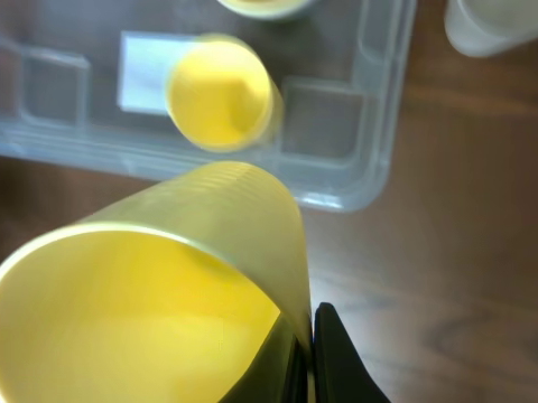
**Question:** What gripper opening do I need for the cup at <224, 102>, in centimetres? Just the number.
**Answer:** 7.2

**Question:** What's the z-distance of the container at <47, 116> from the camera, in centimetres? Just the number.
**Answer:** 37.6

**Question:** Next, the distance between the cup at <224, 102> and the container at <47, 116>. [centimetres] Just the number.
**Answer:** 23.9

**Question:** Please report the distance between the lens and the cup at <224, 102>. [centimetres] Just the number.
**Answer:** 26.3

